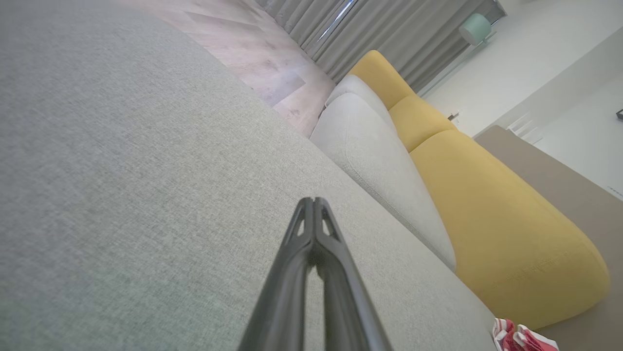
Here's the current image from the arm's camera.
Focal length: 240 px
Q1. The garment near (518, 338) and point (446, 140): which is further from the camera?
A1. Point (446, 140).

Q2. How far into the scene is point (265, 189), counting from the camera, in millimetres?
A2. Roughly 232 mm.

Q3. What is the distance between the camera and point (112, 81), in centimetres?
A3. Roughly 19.0 cm.

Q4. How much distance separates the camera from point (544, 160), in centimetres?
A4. Roughly 117.6 cm.

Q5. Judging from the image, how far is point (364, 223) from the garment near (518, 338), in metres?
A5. Roughly 0.353 m.

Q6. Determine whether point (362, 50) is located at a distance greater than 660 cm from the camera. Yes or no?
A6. No.

